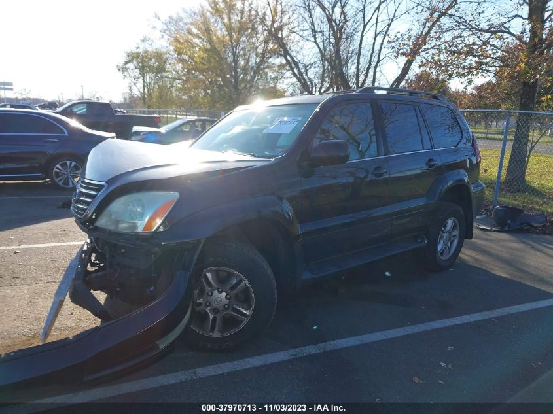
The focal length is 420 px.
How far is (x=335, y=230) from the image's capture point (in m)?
3.64

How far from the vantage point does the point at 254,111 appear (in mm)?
4340

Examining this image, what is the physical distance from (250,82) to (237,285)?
2441 cm

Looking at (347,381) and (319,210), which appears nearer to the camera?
(347,381)

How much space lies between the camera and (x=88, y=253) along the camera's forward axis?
3.02 m

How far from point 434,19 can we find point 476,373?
9621mm

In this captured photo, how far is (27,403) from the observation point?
250 centimetres

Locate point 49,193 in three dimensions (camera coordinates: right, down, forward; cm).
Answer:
(-471, -27, 869)

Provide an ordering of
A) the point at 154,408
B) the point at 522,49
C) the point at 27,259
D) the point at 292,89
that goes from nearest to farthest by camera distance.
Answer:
1. the point at 154,408
2. the point at 27,259
3. the point at 522,49
4. the point at 292,89

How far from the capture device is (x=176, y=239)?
2613 mm

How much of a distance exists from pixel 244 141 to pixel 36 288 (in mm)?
2473

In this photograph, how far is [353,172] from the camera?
3.76 meters

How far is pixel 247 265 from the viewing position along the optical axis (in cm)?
298

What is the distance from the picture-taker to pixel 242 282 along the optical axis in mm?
3012

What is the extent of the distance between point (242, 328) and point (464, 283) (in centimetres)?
290

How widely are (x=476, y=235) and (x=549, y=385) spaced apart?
4248 mm

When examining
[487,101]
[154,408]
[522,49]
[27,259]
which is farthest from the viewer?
[487,101]

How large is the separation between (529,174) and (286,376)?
10563mm

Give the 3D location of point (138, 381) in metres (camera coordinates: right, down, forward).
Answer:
(-0.91, 1.16, 2.77)

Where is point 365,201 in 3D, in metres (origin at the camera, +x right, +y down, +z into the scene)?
(0.83, -0.05, 3.89)

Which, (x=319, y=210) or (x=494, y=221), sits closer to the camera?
(x=319, y=210)

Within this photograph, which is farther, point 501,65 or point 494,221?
point 501,65

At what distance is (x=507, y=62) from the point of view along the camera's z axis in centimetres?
944
